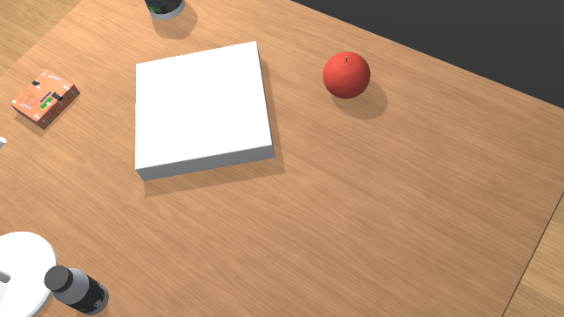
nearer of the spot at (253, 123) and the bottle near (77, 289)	bottle near (77, 289)
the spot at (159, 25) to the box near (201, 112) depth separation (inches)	6
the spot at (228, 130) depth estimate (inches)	29
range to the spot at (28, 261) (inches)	28
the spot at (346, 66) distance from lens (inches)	29
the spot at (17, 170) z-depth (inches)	32
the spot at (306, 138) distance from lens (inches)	30
